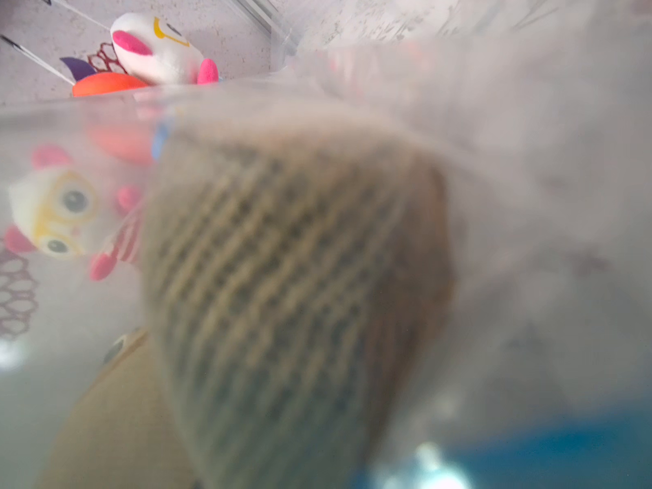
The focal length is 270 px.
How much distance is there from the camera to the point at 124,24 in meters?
0.33

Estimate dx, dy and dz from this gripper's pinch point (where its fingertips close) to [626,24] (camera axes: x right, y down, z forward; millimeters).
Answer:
(122, -130, 16)

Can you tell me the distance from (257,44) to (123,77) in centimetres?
27.1

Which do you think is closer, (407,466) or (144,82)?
(407,466)

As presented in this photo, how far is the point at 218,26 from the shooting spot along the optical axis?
0.47 meters

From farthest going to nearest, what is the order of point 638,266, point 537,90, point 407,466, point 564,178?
1. point 537,90
2. point 564,178
3. point 638,266
4. point 407,466

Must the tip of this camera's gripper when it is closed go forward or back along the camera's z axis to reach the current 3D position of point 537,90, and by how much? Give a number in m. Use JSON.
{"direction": "forward", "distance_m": 0.031}

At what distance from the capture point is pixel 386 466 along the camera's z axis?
0.06 metres

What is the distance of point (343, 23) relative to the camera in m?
0.38

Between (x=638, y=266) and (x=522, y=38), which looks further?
(x=522, y=38)

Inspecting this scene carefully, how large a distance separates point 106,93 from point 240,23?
0.946 feet

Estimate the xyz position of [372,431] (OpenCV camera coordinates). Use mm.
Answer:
(12, 46, 73)

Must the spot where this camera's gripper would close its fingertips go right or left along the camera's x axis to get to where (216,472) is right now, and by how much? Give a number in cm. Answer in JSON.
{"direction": "left", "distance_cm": 2.0}

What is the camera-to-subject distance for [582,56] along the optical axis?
0.391ft

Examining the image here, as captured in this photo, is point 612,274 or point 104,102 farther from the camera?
point 104,102

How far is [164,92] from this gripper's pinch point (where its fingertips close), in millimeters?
405

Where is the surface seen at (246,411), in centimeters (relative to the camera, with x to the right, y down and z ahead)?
(-1.7, 3.3, 5.8)

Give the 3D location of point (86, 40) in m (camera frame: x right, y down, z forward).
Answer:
(-0.346, -0.274, 0.373)

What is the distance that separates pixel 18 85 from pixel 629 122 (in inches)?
22.91

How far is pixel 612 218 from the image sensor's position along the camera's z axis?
0.09 meters

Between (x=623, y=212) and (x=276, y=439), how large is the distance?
0.393ft

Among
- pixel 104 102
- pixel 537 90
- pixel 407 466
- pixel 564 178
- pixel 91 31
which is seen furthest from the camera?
pixel 91 31

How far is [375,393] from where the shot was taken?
72mm

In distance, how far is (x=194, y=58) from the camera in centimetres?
36.0

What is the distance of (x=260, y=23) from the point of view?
1.644 ft

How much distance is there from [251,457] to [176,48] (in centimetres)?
43.5

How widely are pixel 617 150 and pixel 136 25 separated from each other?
18.38 inches
